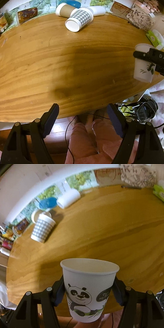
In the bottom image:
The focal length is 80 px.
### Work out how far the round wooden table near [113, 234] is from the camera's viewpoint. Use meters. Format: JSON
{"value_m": 0.180}

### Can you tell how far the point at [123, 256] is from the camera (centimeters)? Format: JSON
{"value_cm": 15.1}

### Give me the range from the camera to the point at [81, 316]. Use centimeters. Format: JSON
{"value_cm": 7.2}

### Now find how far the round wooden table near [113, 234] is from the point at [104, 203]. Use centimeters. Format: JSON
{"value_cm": 14.2}

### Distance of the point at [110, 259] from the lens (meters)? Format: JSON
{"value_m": 0.158}

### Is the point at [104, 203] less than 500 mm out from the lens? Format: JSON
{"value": true}

